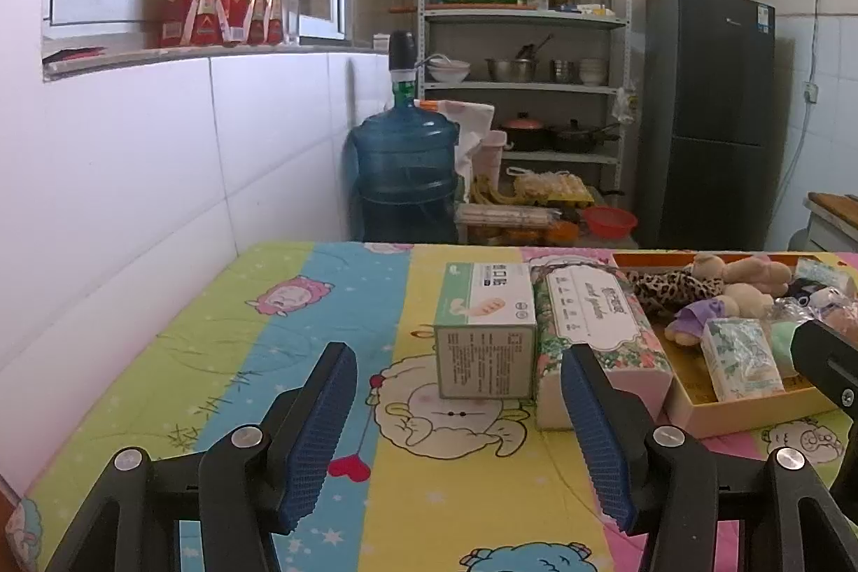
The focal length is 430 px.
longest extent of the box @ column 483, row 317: 0.099 m
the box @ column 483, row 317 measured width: 0.063 m
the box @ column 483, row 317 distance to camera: 0.268 m
